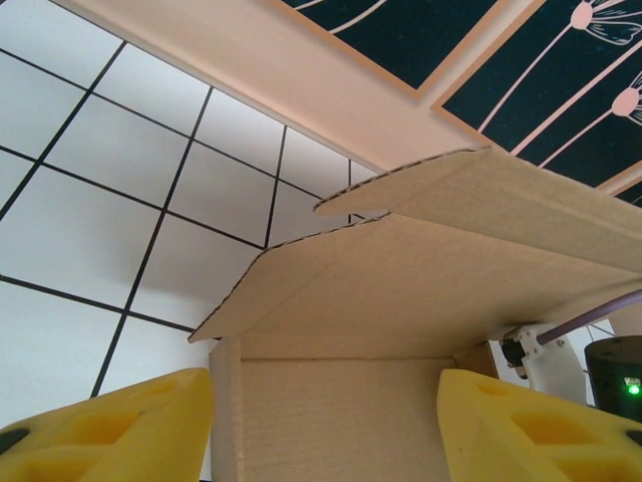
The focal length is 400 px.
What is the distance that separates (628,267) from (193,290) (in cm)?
30.1

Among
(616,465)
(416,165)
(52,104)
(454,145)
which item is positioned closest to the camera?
(616,465)

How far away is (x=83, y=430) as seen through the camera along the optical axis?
0.225 feet

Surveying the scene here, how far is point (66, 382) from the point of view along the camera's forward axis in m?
0.249

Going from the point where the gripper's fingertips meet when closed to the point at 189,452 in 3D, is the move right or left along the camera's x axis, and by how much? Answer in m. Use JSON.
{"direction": "left", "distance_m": 0.028}

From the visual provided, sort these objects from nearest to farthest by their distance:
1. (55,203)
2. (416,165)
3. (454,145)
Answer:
(416,165) → (55,203) → (454,145)

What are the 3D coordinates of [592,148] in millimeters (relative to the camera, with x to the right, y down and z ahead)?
(393, -137, 565)

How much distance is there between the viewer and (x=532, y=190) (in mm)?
140

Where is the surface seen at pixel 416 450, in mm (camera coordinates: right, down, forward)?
(89, 189, 360)

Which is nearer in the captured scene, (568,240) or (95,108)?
(568,240)

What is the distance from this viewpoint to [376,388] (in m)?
0.372

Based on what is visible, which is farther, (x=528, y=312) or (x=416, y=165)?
(x=528, y=312)

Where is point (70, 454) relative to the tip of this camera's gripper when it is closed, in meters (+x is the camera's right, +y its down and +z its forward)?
(-0.038, -0.003, -0.035)

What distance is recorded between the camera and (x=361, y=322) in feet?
0.934

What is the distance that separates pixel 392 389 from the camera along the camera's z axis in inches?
15.01

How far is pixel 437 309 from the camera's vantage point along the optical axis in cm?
27.0

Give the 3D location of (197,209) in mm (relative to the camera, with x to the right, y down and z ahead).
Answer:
(-114, -32, 370)

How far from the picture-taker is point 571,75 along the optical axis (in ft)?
1.584

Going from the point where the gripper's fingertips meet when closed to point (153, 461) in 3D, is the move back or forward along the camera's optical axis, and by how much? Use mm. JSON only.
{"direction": "back", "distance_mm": 30}

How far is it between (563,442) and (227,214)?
13.75 inches

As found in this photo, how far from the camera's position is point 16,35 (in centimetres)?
36.0

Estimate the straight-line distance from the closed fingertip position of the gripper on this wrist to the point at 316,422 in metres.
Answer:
0.255

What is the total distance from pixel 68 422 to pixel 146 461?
17 mm

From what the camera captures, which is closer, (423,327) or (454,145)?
(423,327)

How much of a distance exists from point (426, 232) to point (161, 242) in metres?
0.245

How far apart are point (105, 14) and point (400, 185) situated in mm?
469
